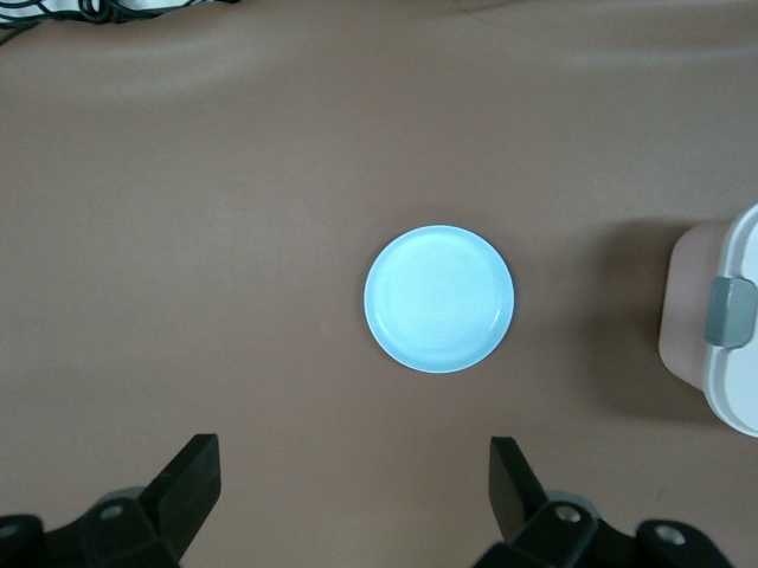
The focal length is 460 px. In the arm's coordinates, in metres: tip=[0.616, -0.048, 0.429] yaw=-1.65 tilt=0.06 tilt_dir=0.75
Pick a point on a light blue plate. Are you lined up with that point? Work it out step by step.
Light blue plate: pixel (438, 298)
Going straight down, the gripper lands at: (389, 321)
Offset right in the image ≈ 0.063 m
Offset up in the image ≈ 0.028 m
Image right, in the arm's axes = (cos(yaw), sin(yaw)) = (cos(-1.65), sin(-1.65)) = (-0.079, -0.997)
Image up, in the arm's axes = (-sin(yaw), cos(yaw)) = (0.997, -0.079)
Move = offset right × image right + offset up × image up = 0.063 × (-0.079, -0.997) + 0.028 × (0.997, -0.079) = (0.023, -0.065) m
Target = tip + move = (0.616, -0.048) + (0.023, -0.065) = (0.639, -0.113) m
Distance to move = √(0.023² + (-0.065)²) = 0.069 m
Lined up (within 0.02 m)? 0.069 ≥ 0.02, so no
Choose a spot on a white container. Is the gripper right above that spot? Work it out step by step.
White container: pixel (708, 342)
Going straight down, the gripper lands at: (389, 321)
Offset right in the image ≈ 0.312 m
Offset up in the image ≈ -0.007 m
Image right, in the arm's axes = (cos(yaw), sin(yaw)) = (cos(-1.65), sin(-1.65)) = (-0.079, -0.997)
Image up, in the arm's axes = (-sin(yaw), cos(yaw)) = (0.997, -0.079)
Move = offset right × image right + offset up × image up = 0.312 × (-0.079, -0.997) + (-0.007) × (0.997, -0.079) = (-0.032, -0.311) m
Target = tip + move = (0.616, -0.048) + (-0.032, -0.311) = (0.584, -0.359) m
Distance to move = √((-0.032)² + (-0.311)²) = 0.313 m
Lined up (within 0.02 m)? 0.313 ≥ 0.02, so no
